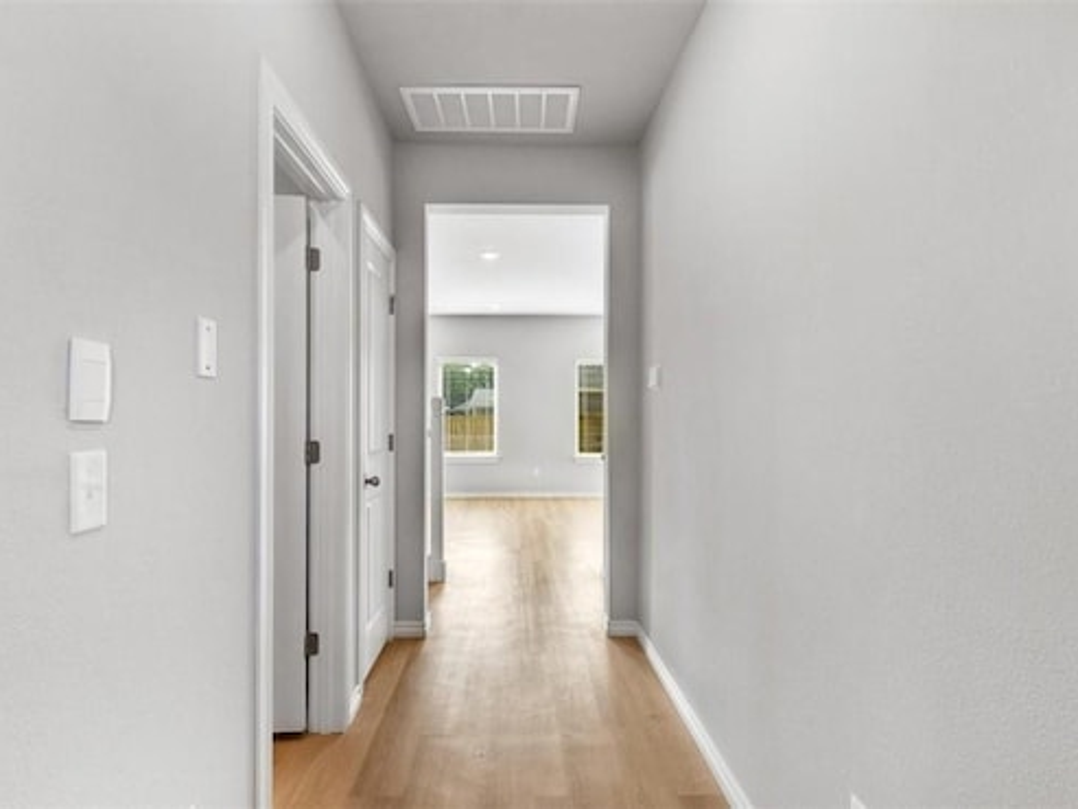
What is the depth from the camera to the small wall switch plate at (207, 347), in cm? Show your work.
Edge pixels: (207, 318), (207, 378)
Physical size across the view ≈ 12.0 cm
Size in pixels = 378 − 318 = 60 px
Focal length ≈ 730 px
Depth = focal length × physical size ÷ size in pixels = 730 × 12.0 ÷ 60 = 146.0 cm
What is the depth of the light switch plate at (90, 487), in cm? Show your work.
Edge pixels: (87, 450), (87, 532)
Physical size across the view ≈ 11.7 cm
Size in pixels = 532 − 450 = 82 px
Depth = focal length × physical size ÷ size in pixels = 730 × 11.7 ÷ 82 = 104.2 cm
